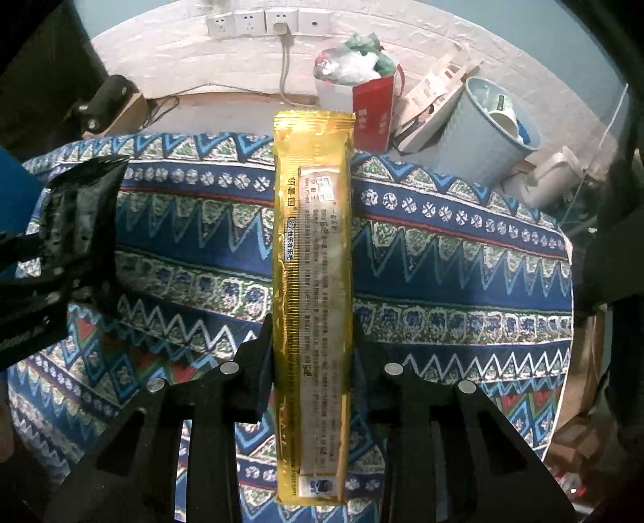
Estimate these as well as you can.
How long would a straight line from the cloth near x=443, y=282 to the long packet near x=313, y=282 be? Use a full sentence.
The distance separating the cloth near x=443, y=282 and the long packet near x=313, y=282 is roughly 116 mm.
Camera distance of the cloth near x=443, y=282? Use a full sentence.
From where the picture was taken, the cloth near x=443, y=282 is about 158 mm away.
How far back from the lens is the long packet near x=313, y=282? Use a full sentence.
The picture puts the long packet near x=313, y=282 at a depth of 89 mm.
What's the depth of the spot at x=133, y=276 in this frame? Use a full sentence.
Measured from the camera, the spot at x=133, y=276 is 160 mm away.
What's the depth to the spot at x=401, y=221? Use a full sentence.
The spot at x=401, y=221 has a depth from the camera of 158 mm.
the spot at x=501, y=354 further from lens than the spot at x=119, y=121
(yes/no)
No
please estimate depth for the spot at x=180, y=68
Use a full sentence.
Along the camera's viewing axis, the spot at x=180, y=68 is 548 mm out.
